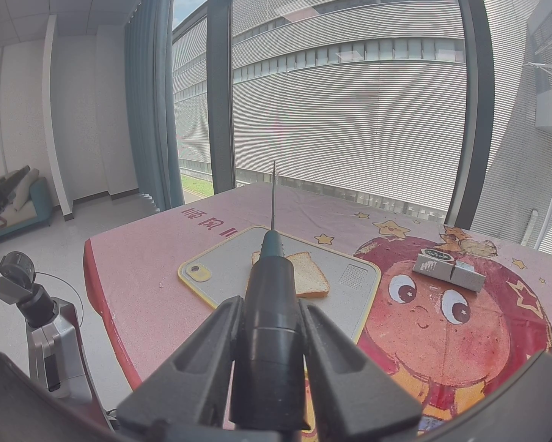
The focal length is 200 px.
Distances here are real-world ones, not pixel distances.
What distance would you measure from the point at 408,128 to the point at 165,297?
0.979m

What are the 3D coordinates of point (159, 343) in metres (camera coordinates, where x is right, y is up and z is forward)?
(-0.124, -0.136, 0.179)

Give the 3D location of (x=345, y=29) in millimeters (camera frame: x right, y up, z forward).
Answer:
(335, 877, 637)

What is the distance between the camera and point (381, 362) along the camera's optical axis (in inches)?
6.45

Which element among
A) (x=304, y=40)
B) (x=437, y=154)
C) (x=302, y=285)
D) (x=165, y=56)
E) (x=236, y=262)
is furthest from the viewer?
(x=165, y=56)

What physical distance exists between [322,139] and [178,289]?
95.7 centimetres

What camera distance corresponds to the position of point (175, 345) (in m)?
0.180

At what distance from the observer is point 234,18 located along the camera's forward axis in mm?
934

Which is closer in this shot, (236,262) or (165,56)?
(236,262)

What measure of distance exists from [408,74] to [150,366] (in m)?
1.097

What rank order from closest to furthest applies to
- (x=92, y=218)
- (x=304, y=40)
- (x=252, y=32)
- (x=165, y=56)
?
(x=304, y=40), (x=252, y=32), (x=165, y=56), (x=92, y=218)

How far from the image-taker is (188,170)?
188.8cm

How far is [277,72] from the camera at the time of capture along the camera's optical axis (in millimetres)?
951

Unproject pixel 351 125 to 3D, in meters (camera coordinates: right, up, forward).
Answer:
(0.366, 0.448, 0.841)

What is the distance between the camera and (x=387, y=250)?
1.105 feet

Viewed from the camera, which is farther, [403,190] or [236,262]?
[403,190]

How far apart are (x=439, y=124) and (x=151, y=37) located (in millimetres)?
2165

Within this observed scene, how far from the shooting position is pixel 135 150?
2.223 m

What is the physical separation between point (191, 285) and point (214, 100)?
4.197ft

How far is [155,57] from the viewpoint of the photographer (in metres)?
1.148

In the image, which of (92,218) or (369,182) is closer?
(369,182)

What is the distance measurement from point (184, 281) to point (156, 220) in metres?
0.256

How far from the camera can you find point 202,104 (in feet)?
4.507
